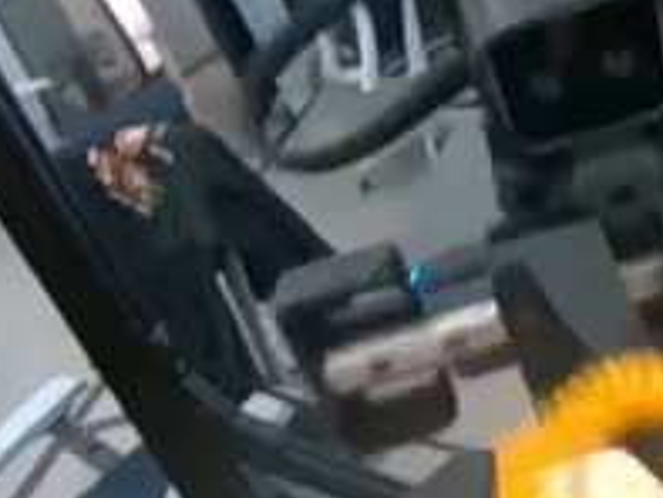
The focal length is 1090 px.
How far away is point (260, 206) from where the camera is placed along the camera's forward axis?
1.836 metres

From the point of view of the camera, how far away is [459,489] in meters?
0.094

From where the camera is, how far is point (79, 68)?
5.170 metres

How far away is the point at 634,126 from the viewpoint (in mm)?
276

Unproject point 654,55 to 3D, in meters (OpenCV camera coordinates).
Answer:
(0.081, -0.048, 0.264)

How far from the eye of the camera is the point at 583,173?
0.273 meters

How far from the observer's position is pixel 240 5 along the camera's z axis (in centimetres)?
509.7

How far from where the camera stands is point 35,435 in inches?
83.47

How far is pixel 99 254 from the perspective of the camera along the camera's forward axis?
67.6cm

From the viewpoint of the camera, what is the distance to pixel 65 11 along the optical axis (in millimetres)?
5184
